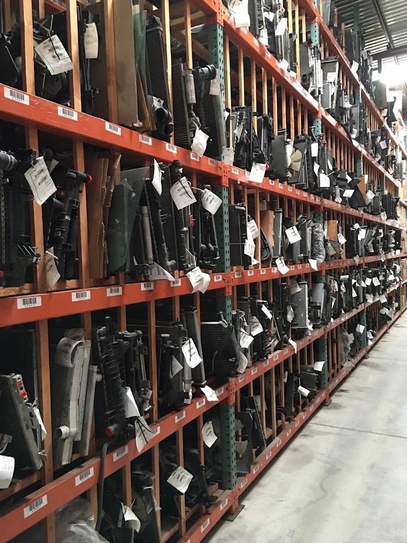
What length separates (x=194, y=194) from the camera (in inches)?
87.0

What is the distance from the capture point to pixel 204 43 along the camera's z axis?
3086 millimetres

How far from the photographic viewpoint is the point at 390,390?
4738 mm

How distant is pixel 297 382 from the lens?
3.70m

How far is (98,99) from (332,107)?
330 cm

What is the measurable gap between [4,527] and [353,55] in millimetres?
5897

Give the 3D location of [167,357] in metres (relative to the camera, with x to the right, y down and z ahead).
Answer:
(-0.17, 0.39, 2.01)

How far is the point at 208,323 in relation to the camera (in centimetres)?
241

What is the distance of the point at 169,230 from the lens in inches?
76.3

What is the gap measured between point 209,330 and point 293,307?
4.50 feet

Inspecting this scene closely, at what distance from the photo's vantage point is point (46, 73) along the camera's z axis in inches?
57.9

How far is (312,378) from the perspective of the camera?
3.80 meters

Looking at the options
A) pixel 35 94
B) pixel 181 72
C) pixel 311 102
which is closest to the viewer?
pixel 35 94

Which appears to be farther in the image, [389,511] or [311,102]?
[311,102]

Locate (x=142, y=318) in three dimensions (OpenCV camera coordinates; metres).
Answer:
(-0.33, 0.25, 2.34)

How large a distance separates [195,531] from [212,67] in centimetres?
233

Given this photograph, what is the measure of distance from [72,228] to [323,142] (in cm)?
307

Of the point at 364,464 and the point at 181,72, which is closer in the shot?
the point at 181,72

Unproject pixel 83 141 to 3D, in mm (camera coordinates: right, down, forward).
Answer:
(-436, -475, 1597)

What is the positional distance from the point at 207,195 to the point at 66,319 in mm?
936

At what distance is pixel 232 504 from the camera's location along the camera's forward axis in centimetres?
247

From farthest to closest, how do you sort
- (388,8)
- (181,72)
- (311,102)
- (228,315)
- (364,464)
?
(388,8)
(311,102)
(364,464)
(228,315)
(181,72)

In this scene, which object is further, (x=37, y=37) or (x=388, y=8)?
(x=388, y=8)
